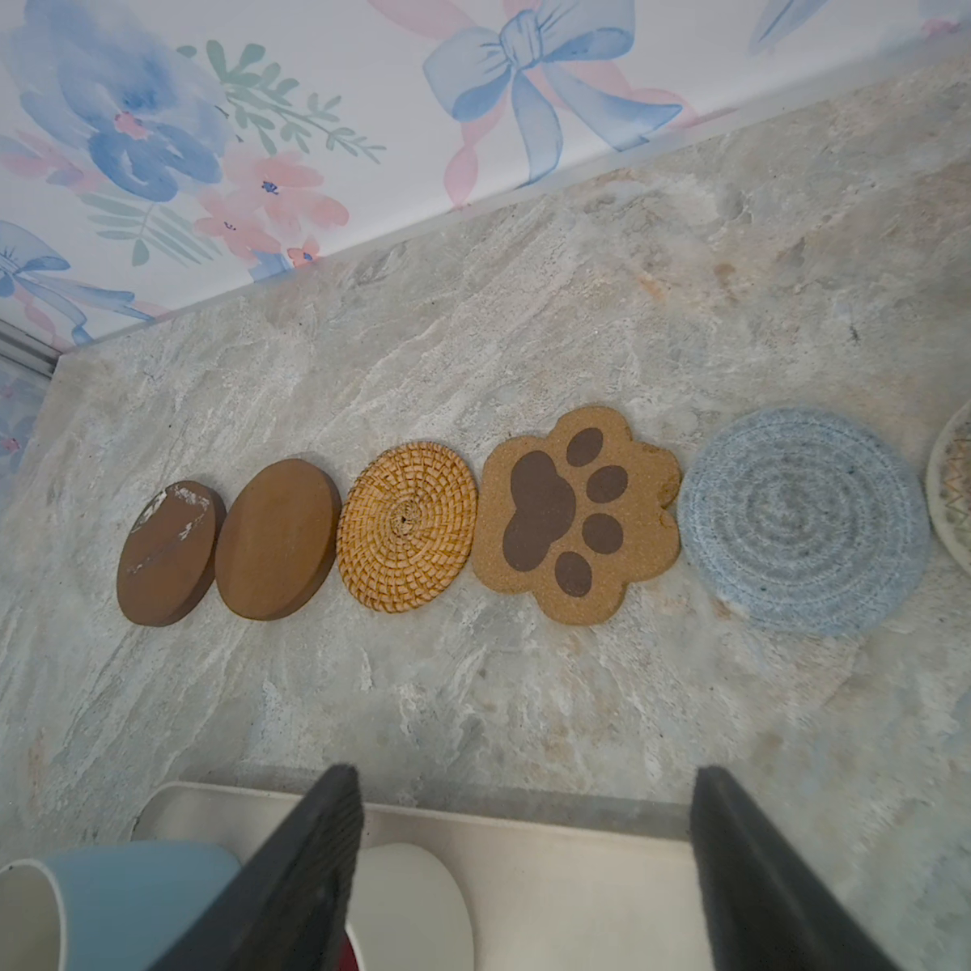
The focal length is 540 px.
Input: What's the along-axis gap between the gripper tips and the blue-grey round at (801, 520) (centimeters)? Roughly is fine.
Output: Still 16 centimeters.
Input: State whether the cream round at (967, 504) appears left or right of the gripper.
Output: It's right for the cream round at (967, 504).
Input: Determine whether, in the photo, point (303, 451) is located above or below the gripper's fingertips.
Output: In the photo, point (303, 451) is above the gripper's fingertips.
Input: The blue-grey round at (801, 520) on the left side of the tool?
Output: no
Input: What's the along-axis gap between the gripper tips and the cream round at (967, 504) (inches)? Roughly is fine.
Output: The cream round at (967, 504): 5 inches.
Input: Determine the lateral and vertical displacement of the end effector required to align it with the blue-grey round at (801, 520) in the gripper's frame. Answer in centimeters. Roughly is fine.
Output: Move the gripper 13 centimeters to the right and 4 centimeters down.
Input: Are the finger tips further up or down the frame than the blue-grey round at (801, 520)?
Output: The finger tips are further down in the frame.
